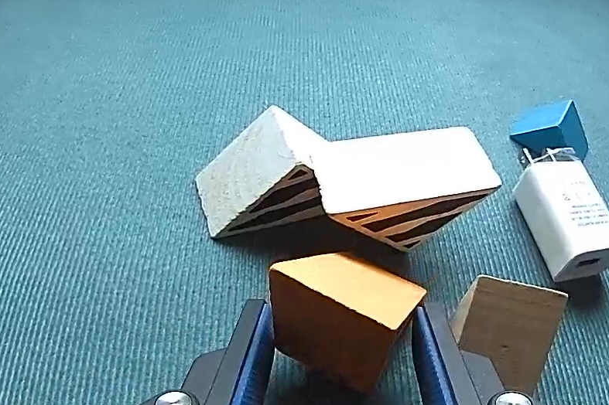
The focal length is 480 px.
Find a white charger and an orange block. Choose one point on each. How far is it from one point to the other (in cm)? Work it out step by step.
White charger: pixel (564, 211), depth ~ 15.9 cm
Orange block: pixel (340, 312), depth ~ 9.8 cm
Offset across the image ~ 8.3 cm
Depth offset = 15.9 - 9.8 = 6.1 cm
Distance = sqrt(offset across the image**2 + depth offset**2) = sqrt(8.3**2 + 6.1**2) = 10.3 cm
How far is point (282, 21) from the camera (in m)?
0.262
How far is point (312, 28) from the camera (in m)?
0.259
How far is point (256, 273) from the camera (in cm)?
15.0
